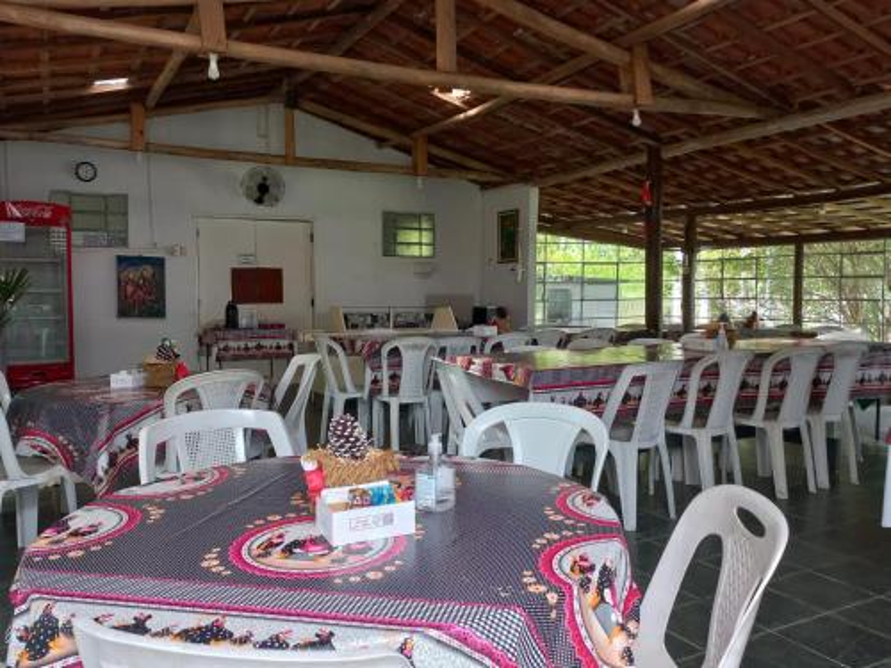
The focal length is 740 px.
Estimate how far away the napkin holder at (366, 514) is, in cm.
157.8
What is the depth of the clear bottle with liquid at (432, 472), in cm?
177.8
